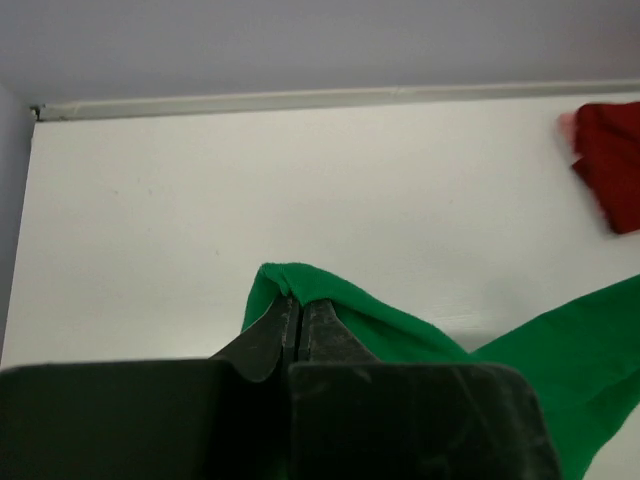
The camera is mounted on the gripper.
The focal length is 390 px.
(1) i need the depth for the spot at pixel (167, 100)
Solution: 64.5 centimeters
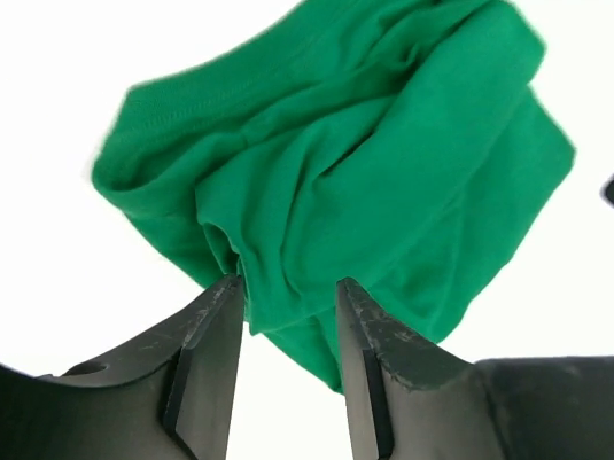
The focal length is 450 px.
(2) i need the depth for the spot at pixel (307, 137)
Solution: 20.9 centimeters
